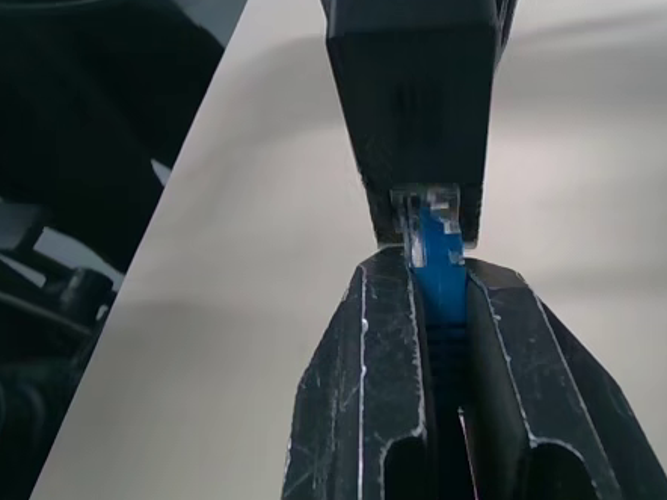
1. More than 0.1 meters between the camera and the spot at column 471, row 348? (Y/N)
N
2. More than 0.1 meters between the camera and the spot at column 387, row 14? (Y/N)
N
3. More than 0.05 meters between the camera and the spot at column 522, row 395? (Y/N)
Y
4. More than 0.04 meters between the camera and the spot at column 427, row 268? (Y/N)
Y
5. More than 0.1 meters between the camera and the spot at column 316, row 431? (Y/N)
N
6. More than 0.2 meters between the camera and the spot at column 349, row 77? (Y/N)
N
